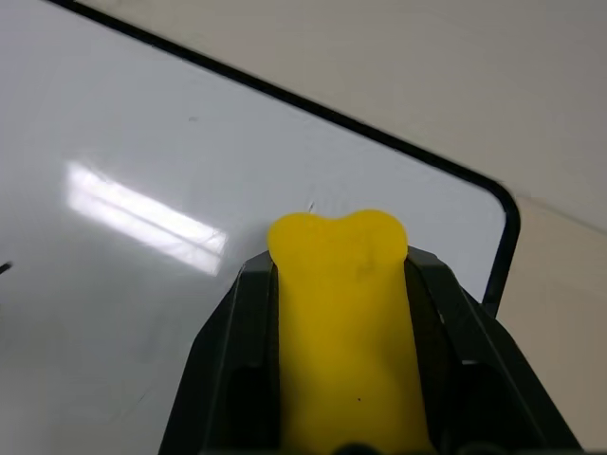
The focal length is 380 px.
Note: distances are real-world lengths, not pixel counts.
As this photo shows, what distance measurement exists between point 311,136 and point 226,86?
0.110 ft

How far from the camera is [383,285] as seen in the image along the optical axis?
0.086 meters

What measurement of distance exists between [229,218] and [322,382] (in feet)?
0.193

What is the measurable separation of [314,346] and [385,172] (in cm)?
6.7

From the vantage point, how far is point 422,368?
0.244 feet

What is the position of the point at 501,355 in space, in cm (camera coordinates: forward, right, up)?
(6.2, 3.4, -2.2)

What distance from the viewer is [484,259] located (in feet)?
0.385

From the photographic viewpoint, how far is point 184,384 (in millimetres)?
61

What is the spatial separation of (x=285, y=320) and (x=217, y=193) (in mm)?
51

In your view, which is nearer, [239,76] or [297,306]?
[297,306]

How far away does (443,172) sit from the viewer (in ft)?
0.410

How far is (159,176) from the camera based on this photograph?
116 mm

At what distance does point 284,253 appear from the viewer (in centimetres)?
8.9

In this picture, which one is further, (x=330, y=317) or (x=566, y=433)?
(x=330, y=317)

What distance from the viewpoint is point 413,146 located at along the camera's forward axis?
12.7 centimetres

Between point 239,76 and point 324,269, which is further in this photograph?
point 239,76

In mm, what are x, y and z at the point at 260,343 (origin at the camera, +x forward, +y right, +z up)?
(62, -6, -19)

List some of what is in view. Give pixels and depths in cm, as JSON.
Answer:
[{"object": "eraser", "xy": [341, 322], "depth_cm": 8.2}]
